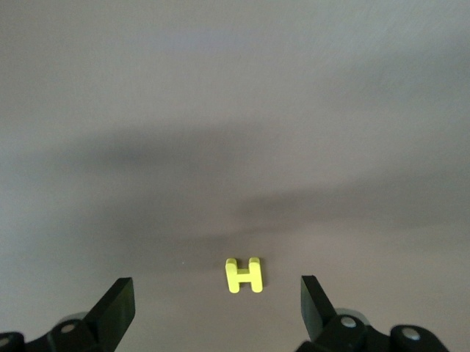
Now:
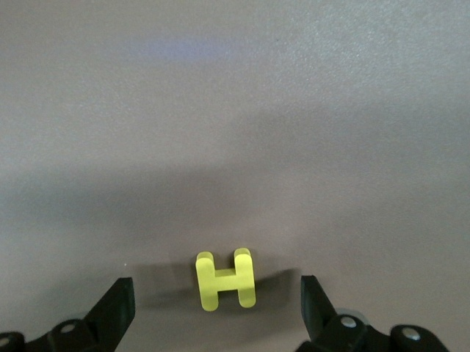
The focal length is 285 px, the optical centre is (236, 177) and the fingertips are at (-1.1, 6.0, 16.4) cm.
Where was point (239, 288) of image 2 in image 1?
[252, 281]
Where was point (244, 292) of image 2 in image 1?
[256, 284]
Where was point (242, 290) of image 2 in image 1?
[254, 282]
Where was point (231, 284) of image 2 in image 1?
[247, 278]
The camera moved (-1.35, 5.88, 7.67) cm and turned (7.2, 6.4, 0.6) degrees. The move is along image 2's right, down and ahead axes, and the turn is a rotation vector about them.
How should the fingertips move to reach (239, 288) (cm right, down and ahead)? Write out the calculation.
In image 1: (252, 281)
Lens distortion: small
Without the rotation = (252, 281) rotated by (-7.2, -6.4, -0.6) degrees = (221, 324)
Parallax in y = 324 - 288 = 36 px
Pixels from centre = 324 - 177 = 147 px
Depth = (focal length * move down - pixels from centre * move ahead) / parallax = (285 * 5.88 - 147 * 7.67) / 36 = (1675.8 - 1127.49) / 36 = 548.31 / 36 = 15.2 cm
Right of the camera = (x - centre x) * depth / focal length = (239 - 236) * 15.2 / 285 = 0.2 cm
Down from the camera = (y - centre y) * depth / focal length = (288 - 177) * 15.2 / 285 = 5.9 cm
From the fingertips = (right, down, depth) - fingertips = (0.2, 5.9, 15.2) - (-1.1, 6.0, 16.4) = (1.3, -0.1, -1.2) cm
Between the fingers? yes
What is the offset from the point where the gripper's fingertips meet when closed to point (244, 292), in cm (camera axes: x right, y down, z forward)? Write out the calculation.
In image 1: (256, 284)
Lens distortion: small
Without the rotation = (256, 284) rotated by (-7.2, -6.4, -0.6) degrees = (226, 327)
Parallax in y = 327 - 292 = 35 px
Pixels from centre = 327 - 177 = 150 px
Depth = (focal length * move down - pixels from centre * move ahead) / parallax = (285 * 5.88 - 150 * 7.67) / 35 = (1675.8 - 1150.5) / 35 = 525.3 / 35 = 15.0 cm
Right of the camera = (x - centre x) * depth / focal length = (244 - 236) * 15.0 / 285 = 0.4 cm
Down from the camera = (y - centre y) * depth / focal length = (292 - 177) * 15.0 / 285 = 6.1 cm
From the fingertips = (right, down, depth) - fingertips = (0.4, 6.1, 15.0) - (-1.1, 6.0, 16.4) = (1.5, 0.1, -1.4) cm
Between the fingers? yes
